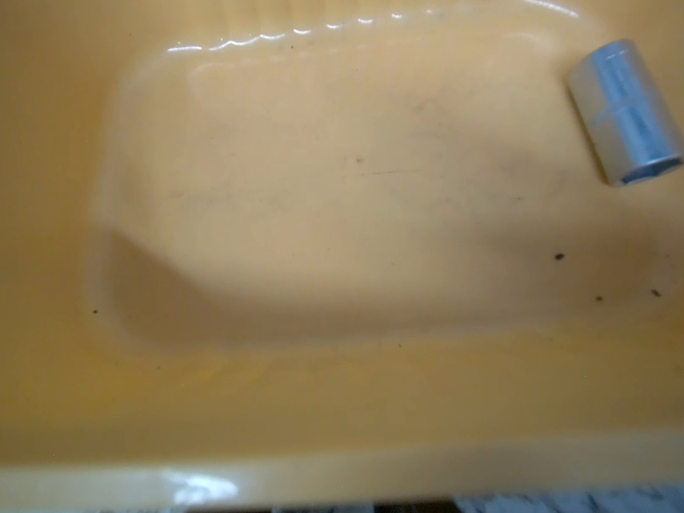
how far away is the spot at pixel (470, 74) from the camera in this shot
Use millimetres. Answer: Close to 119 millimetres.
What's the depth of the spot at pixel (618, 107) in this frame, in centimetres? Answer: Its depth is about 10.4 centimetres.
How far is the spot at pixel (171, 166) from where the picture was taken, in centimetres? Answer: Approximately 11.1 centimetres.
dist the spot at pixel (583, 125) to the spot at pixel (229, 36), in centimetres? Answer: The distance is about 14.7 centimetres.
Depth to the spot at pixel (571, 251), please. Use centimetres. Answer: The spot at pixel (571, 251) sits about 10.4 centimetres away.
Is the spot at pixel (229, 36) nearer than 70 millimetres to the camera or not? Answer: No.
